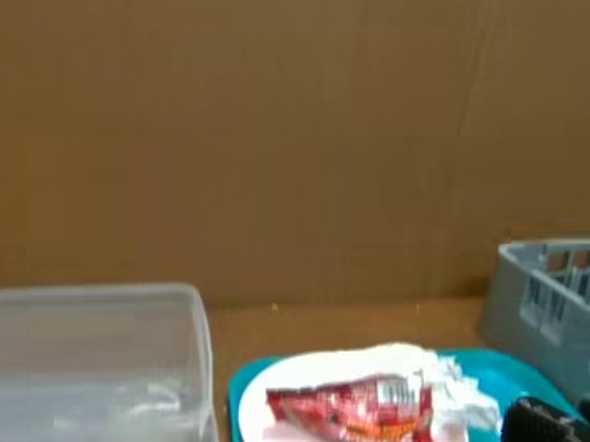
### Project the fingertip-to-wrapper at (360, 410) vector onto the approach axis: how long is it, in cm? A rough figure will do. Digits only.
26

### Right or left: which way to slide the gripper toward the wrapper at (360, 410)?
right

